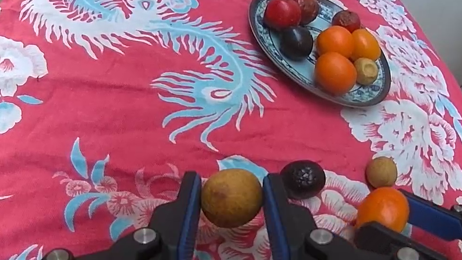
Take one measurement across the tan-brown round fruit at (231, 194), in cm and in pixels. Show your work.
Actual span ≈ 2.4 cm
Edges: (231, 168), (231, 227)
Span in pixels = 227 − 168 = 59 px
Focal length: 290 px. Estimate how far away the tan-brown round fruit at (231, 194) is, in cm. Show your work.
Depth = focal length × actual span / span in pixels = 290 × 2.4 / 59 = 11.8 cm
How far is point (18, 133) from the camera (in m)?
0.136
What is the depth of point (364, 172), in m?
0.189
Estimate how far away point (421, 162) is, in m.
0.215
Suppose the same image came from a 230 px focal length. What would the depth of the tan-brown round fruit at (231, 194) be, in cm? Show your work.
Depth = focal length × actual span / span in pixels = 230 × 2.4 / 59 = 9.4 cm
